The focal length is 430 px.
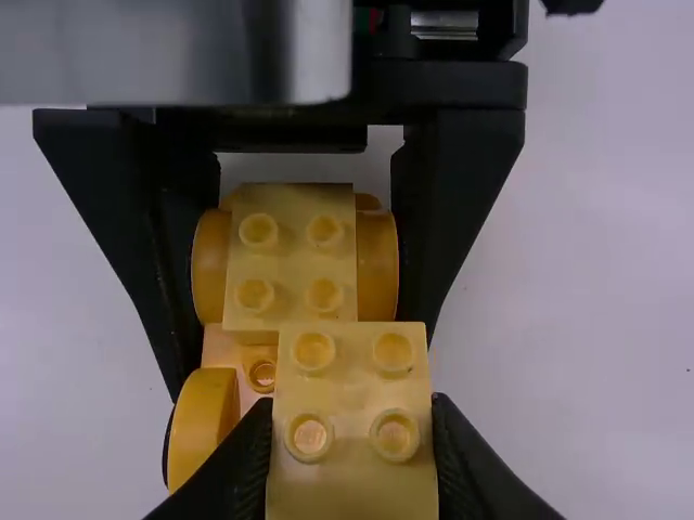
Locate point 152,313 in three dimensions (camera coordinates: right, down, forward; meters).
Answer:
(-0.048, 0.012, 0.103)

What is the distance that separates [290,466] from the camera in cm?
8.0

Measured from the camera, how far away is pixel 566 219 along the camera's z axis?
0.161m

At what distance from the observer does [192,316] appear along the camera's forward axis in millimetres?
109

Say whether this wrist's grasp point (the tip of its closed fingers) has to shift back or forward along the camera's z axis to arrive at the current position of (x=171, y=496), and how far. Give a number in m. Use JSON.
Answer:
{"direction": "back", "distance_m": 0.038}

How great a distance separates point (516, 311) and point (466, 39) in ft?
0.298

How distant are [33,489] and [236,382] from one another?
0.072 m

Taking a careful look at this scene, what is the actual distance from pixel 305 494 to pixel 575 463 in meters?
0.093

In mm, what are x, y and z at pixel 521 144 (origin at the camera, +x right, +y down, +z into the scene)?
(35, -25, 87)

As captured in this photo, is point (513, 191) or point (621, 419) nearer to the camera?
point (621, 419)

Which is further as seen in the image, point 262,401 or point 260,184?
point 260,184

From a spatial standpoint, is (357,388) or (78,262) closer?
(357,388)

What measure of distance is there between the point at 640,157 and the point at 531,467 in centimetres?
13.2

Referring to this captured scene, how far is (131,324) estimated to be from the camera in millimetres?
138

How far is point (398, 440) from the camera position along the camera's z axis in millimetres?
82

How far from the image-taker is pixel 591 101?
7.23 inches

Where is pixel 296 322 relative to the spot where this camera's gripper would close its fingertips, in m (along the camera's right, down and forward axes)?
(-0.013, -0.021, 0.005)

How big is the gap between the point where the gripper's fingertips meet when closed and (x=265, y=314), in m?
0.031

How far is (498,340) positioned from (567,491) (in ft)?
0.157

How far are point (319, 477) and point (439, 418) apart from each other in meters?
0.025

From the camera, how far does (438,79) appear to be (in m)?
0.083

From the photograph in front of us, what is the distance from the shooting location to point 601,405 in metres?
0.135

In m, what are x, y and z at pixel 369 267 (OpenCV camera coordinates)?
(0.005, 0.000, 0.106)

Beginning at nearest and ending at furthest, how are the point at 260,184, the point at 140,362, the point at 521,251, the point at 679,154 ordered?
the point at 260,184
the point at 140,362
the point at 521,251
the point at 679,154

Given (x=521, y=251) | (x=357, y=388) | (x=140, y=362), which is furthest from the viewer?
(x=521, y=251)

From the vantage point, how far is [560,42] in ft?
0.645

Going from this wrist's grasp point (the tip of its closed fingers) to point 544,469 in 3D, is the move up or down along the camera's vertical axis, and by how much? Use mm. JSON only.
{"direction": "down", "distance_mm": 27}
